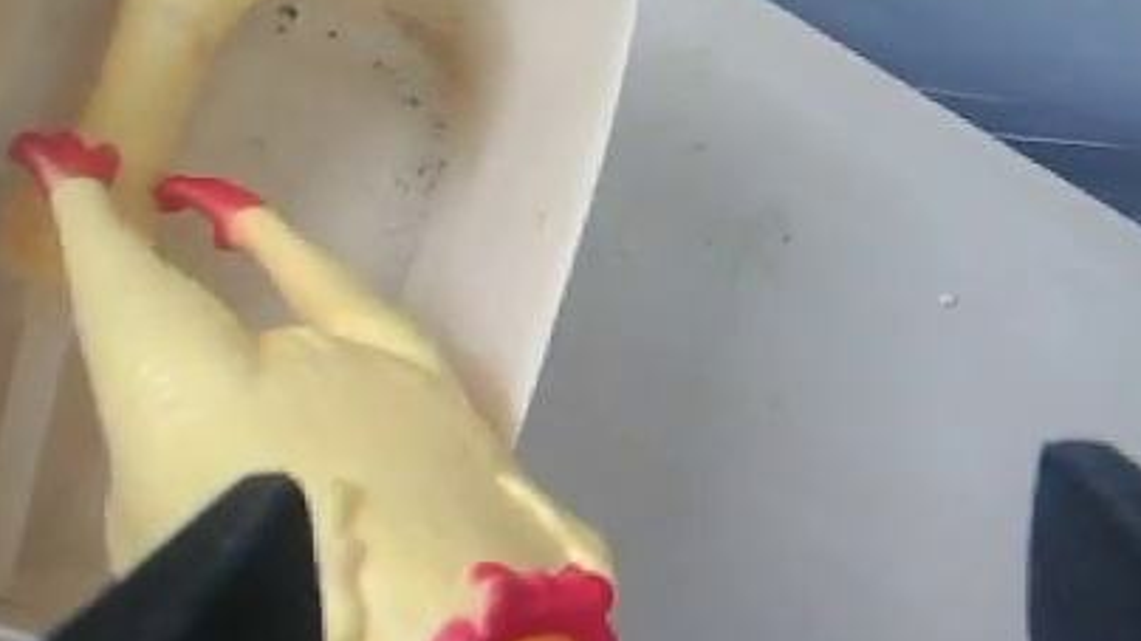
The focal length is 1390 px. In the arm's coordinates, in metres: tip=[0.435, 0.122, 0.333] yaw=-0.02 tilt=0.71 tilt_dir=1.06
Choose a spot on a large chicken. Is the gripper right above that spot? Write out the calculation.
Large chicken: pixel (303, 419)
Going straight down, the gripper lands at: (206, 559)
Gap right in the picture ≈ -0.006 m (as if seen from straight overhead; perspective puts the point's pixel right of the landing spot)
Gap up in the picture ≈ 0.028 m
Picture right, in the arm's axes = (cos(yaw), sin(yaw)) = (cos(-0.02), sin(-0.02)) = (1.000, -0.020)
Picture up, in the arm's axes = (-sin(yaw), cos(yaw)) = (0.020, 1.000)
Move = gap right × picture right + gap up × picture up = -0.006 × (1.000, -0.020) + 0.028 × (0.020, 1.000) = (-0.005, 0.028) m
Goal = tip + move = (0.435, 0.122) + (-0.005, 0.028) = (0.430, 0.150) m
Length of the move = √((-0.005)² + 0.028²) = 0.028 m
Lined up (within 0.02 m)? 0.028 ≥ 0.02, so no
